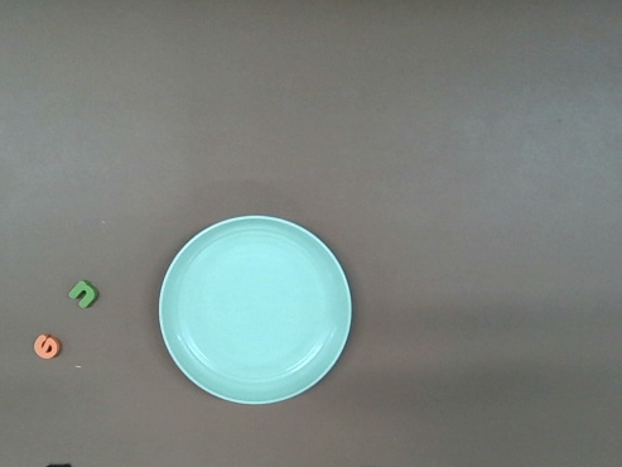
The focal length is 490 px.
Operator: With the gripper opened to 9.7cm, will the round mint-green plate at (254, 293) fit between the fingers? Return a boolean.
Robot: false
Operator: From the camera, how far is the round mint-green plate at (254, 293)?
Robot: 52.1cm.
